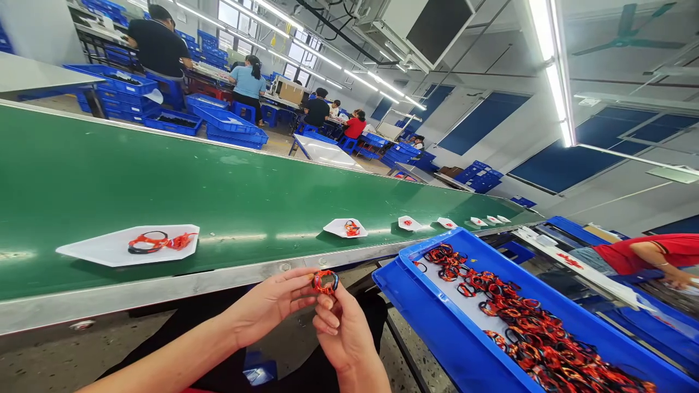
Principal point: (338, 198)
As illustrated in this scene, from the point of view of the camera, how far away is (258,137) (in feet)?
7.461

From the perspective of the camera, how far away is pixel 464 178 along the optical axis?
6.744m

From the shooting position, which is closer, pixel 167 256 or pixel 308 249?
pixel 167 256

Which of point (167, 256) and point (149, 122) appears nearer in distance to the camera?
point (167, 256)

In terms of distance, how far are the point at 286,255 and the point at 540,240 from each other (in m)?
1.970

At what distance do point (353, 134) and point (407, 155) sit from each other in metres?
1.732

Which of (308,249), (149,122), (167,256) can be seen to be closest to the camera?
(167,256)

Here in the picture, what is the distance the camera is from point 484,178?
6.554 m

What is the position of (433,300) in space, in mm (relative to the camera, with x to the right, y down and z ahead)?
(154, 221, 278)

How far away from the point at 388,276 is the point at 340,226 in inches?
7.56

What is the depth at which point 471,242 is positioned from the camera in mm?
565

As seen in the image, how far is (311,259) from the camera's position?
14.07 inches

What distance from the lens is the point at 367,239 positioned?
504mm

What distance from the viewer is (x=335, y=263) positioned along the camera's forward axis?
37.7 centimetres

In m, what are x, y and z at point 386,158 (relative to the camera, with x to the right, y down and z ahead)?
(1.347, -1.483, 4.800)

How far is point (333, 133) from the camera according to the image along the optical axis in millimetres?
4805

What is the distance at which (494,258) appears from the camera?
52.6 centimetres

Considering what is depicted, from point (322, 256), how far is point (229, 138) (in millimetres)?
2398

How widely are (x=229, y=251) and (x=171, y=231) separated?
10.3 centimetres

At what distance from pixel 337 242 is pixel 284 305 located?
224 millimetres

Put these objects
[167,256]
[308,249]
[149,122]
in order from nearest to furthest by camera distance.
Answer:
1. [167,256]
2. [308,249]
3. [149,122]

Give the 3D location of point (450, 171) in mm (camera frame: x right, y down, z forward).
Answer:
(4579, -1417, 6978)
